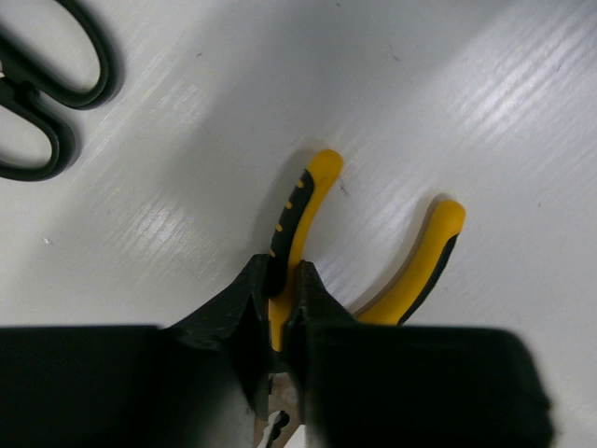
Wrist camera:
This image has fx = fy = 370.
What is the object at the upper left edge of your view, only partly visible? Black-handled scissors
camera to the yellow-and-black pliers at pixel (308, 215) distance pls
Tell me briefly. Approximately 14.0 cm.
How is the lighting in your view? The light is rather dim and uneven, with soft shadows and a sheen on the surface at the upper right.
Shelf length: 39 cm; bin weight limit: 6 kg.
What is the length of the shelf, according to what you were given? 39 cm
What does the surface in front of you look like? It is a plain, light grey surface with some small marks and scuffs.
